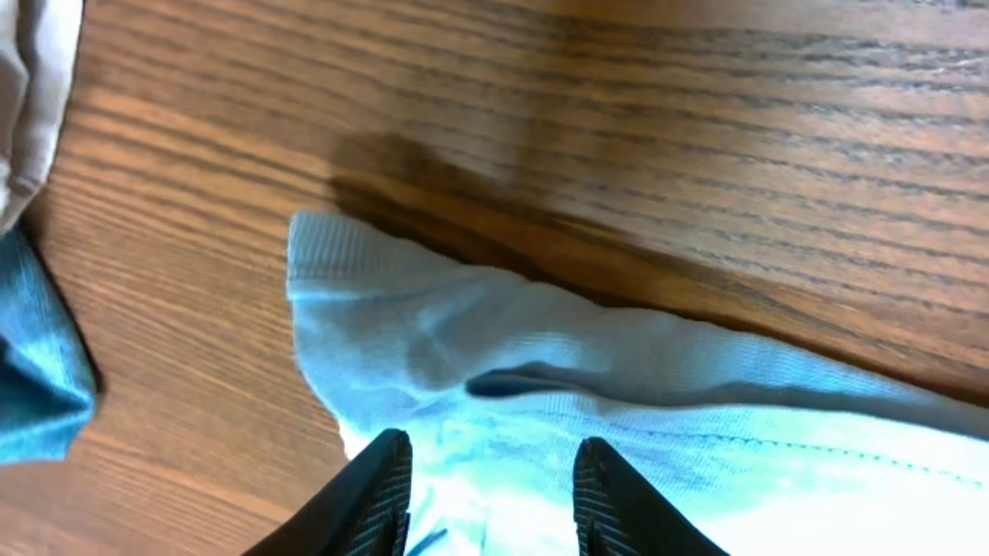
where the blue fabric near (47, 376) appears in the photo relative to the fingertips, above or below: above
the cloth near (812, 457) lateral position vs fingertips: right: 6.7cm
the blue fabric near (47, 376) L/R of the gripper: left
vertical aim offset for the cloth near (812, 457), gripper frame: down: 0.7cm
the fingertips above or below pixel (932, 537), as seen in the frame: above
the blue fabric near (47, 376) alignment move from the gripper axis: left: 16.3cm / down: 3.9cm
